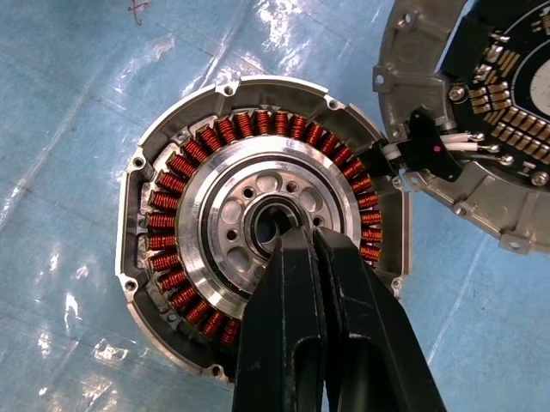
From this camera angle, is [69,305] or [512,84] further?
[69,305]

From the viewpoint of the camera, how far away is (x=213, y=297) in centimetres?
10.0

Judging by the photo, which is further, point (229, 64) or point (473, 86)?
point (229, 64)

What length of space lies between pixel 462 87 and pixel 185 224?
0.087 m

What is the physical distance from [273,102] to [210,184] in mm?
34

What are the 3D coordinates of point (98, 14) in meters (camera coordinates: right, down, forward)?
(-0.064, -0.072, 0.123)

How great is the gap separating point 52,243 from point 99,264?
0.017 meters

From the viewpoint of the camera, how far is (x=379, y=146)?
10.9cm

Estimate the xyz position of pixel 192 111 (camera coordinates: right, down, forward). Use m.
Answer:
(-0.024, -0.030, 0.104)

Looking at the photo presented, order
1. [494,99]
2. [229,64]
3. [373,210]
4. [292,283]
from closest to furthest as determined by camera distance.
[292,283] → [494,99] → [373,210] → [229,64]

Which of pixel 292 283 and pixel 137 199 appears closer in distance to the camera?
pixel 292 283

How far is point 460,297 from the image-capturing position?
0.159 metres

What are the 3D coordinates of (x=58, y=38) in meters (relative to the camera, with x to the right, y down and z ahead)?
(-0.076, -0.061, 0.120)

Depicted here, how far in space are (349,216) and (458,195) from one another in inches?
1.33

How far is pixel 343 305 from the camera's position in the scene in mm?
63

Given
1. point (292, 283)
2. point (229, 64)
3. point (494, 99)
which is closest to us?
point (292, 283)

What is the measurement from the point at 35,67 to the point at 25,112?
0.017 meters

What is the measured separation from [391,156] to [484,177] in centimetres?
2.7

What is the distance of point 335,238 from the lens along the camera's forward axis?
0.090m

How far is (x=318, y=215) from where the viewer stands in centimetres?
10.8

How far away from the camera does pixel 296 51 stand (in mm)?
142

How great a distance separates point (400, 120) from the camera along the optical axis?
10.4 centimetres

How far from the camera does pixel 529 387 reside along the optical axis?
0.562ft
